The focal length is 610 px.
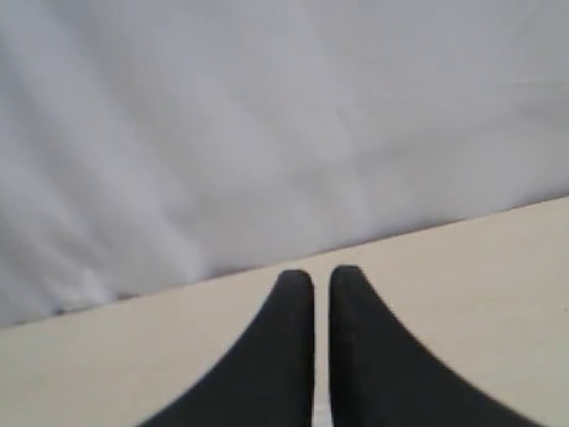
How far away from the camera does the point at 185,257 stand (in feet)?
2.589

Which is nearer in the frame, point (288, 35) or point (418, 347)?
point (418, 347)

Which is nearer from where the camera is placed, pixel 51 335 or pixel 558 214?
pixel 558 214

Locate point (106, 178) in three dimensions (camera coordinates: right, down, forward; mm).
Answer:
(-212, -42, 727)

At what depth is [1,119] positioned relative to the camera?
691mm

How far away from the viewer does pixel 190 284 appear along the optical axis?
2.663 feet

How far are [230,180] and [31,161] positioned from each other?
237 millimetres

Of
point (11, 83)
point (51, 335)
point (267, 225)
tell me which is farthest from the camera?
point (51, 335)

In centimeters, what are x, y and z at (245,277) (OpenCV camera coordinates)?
(-4.9, 8.0, 77.3)

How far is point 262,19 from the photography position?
58.2 cm

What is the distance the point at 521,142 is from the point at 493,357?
0.757 ft

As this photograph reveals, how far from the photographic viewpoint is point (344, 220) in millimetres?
719

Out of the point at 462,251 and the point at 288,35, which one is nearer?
the point at 288,35

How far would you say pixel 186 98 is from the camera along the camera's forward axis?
0.646m

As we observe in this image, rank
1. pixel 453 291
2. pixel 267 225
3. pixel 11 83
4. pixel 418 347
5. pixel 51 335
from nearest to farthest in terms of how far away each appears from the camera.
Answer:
1. pixel 418 347
2. pixel 453 291
3. pixel 11 83
4. pixel 267 225
5. pixel 51 335

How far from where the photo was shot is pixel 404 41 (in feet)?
1.892

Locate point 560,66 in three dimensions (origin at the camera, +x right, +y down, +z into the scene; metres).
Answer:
(0.264, -0.141, 0.571)

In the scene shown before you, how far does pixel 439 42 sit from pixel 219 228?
34.4 centimetres

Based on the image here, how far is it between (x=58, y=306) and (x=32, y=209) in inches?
6.85

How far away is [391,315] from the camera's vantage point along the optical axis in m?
0.096

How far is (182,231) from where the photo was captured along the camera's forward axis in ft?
2.502

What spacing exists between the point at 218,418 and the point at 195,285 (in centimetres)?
74.8

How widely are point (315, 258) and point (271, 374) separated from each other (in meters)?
0.666
